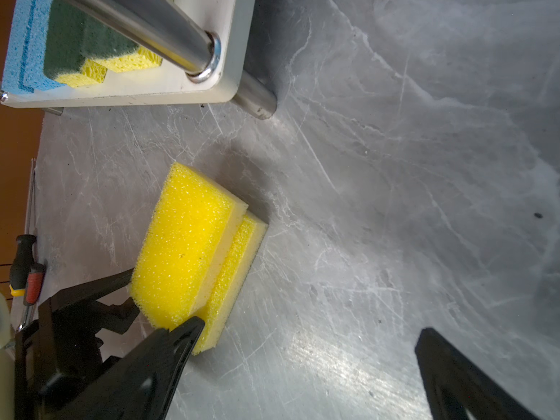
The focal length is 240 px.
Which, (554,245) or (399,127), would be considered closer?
(554,245)

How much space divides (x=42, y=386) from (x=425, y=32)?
314 millimetres

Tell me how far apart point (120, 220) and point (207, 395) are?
0.721ft

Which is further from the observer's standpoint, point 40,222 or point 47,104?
point 40,222

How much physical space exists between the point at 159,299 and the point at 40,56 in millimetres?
282

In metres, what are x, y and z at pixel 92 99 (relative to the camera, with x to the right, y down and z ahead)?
(-0.176, -0.098, 0.240)

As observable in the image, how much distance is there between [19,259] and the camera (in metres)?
0.45

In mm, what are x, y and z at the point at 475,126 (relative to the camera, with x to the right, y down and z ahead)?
(109, -43, 126)

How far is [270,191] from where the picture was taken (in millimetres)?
199

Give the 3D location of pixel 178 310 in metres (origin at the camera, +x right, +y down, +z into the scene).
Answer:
(-0.072, 0.068, 0.183)

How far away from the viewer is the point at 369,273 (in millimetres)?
153

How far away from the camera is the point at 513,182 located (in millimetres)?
116

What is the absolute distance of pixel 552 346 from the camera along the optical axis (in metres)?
0.11

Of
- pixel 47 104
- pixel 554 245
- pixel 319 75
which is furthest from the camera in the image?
pixel 47 104

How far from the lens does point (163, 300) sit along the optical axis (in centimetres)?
19.2

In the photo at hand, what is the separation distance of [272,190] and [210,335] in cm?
11.9

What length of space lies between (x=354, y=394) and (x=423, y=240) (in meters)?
0.10

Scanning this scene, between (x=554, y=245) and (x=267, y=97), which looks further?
(x=267, y=97)

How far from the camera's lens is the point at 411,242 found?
141mm

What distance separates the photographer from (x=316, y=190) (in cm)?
17.6

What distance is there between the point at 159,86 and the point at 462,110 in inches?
7.71

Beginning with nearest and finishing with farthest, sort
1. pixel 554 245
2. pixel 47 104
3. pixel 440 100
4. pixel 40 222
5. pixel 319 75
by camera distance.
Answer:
pixel 554 245 < pixel 440 100 < pixel 319 75 < pixel 47 104 < pixel 40 222

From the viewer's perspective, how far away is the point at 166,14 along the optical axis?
0.12 meters
